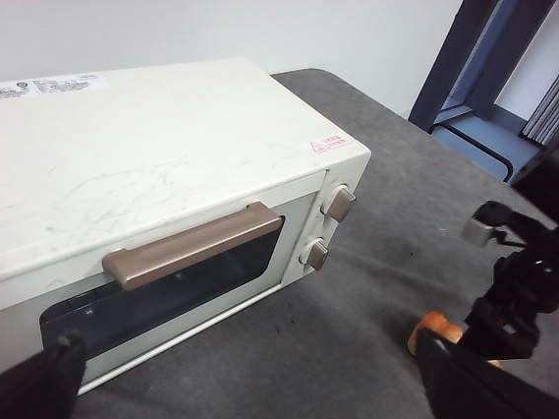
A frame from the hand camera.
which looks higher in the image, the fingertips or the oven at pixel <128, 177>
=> In the image, the oven at pixel <128, 177> appears higher than the fingertips.
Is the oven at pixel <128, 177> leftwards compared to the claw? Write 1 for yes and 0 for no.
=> 1
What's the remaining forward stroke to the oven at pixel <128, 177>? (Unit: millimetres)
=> 213 millimetres in the pointing direction.
